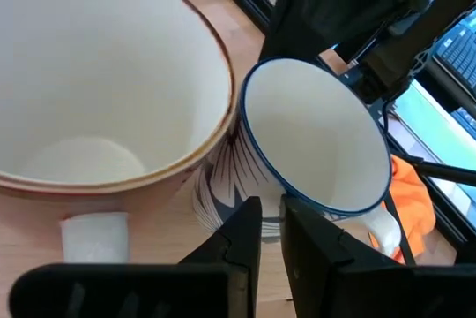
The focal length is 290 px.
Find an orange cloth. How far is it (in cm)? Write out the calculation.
Location: (408, 190)
Endpoints: (396, 156), (424, 234)
Size in pixels = sqrt((424 - 396)^2 + (234 - 156)^2) = 83 px
True size: about 13.9 cm
Distance from the camera = focal length * true size / size in pixels = 290 * 13.9 / 83 = 48.6 cm
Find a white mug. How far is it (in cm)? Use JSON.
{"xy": [304, 149], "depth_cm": 16.0}
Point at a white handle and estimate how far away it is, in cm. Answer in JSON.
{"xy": [94, 230], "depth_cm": 7.7}
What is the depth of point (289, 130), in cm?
15.9
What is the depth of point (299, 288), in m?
0.079
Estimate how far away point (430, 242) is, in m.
0.517
